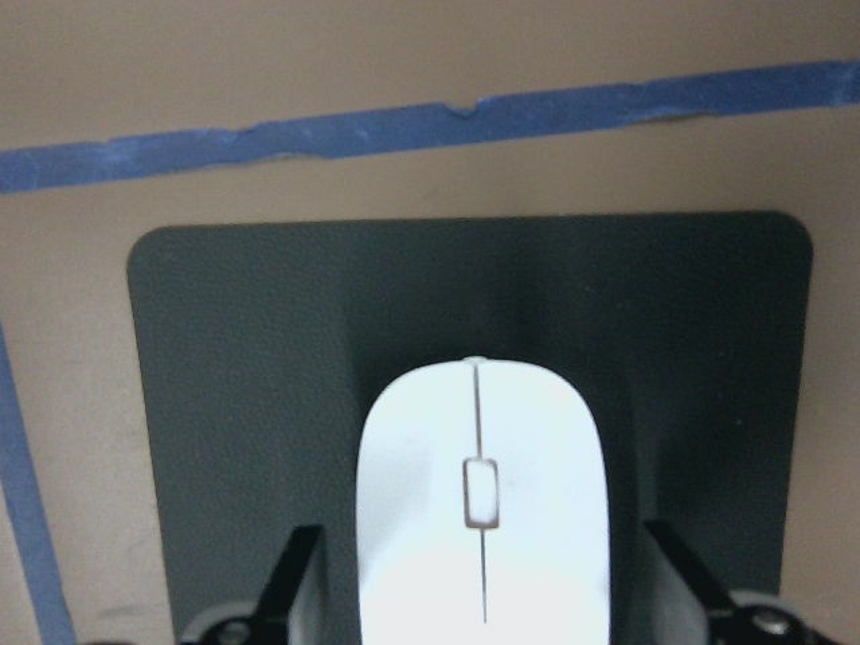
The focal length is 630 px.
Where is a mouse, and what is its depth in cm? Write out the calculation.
Pixel: (481, 507)
Edge pixels: (356, 501), (606, 501)
Apparent size = 606 - 356 = 250 px
True size ≈ 5.6 cm
Distance from the camera = focal length * true size / apparent size = 630 * 5.6 / 250 = 14.1 cm
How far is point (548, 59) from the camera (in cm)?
14.2
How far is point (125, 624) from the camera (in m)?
0.17
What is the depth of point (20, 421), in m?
0.16
